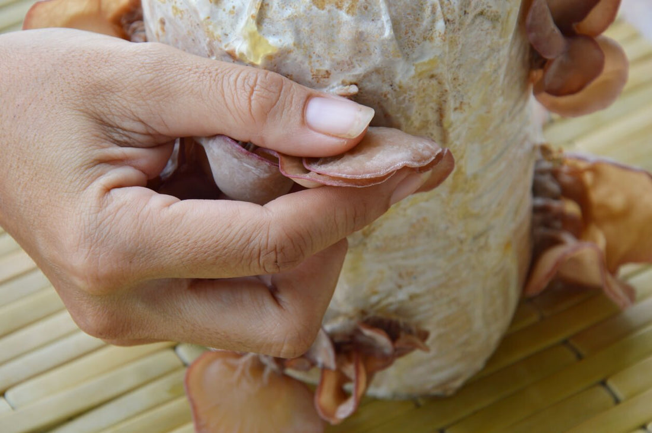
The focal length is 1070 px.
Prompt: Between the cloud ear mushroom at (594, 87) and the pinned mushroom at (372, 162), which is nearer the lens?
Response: pinned mushroom

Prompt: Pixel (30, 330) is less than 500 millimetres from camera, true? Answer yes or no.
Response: Yes.

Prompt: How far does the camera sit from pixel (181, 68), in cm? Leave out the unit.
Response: 25.0

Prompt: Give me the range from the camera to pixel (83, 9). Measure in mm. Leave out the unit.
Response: 309

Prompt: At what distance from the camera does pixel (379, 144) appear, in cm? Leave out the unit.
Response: 24.5

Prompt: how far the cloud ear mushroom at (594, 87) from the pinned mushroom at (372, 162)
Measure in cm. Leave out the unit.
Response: 12.3

